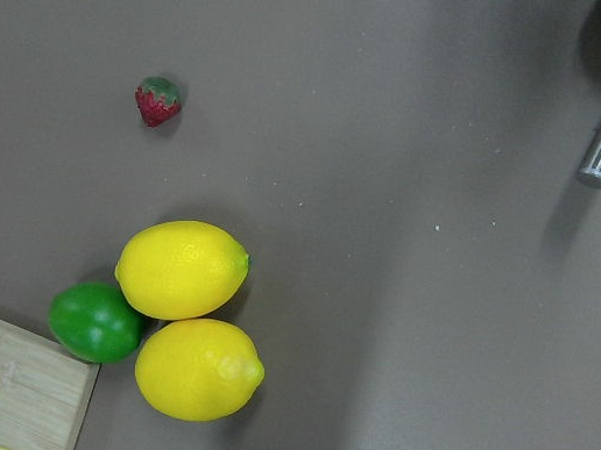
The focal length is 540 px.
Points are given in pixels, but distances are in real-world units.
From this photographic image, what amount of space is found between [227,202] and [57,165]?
0.478 ft

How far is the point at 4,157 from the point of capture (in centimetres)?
44.0

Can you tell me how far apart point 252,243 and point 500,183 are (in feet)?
0.585

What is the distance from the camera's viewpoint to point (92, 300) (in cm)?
36.8

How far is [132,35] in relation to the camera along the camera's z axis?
0.426 metres

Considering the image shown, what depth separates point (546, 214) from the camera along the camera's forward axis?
357 mm

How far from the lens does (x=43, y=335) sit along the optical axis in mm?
421

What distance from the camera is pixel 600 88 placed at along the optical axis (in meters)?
0.357

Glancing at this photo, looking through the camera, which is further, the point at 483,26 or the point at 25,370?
the point at 25,370

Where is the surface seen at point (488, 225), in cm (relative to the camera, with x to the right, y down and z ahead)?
(12.7, 0.0, 36.4)

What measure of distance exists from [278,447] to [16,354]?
210 mm

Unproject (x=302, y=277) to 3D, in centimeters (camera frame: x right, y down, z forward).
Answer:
(0.1, 3.8, 38.6)

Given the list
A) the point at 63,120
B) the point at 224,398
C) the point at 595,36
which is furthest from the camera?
the point at 63,120

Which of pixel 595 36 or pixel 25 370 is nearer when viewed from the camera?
pixel 595 36

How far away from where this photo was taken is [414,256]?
37.2 centimetres

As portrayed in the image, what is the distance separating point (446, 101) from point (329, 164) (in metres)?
0.092

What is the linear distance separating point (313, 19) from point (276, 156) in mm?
105

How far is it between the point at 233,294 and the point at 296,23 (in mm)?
206

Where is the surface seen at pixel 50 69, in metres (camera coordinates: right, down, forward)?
(-0.202, -0.126, 0.438)

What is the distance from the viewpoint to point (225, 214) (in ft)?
1.313

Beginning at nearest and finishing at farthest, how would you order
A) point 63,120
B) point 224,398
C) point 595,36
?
point 224,398
point 595,36
point 63,120

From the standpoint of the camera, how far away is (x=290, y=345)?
0.384 meters

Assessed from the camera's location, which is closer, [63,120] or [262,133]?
[262,133]
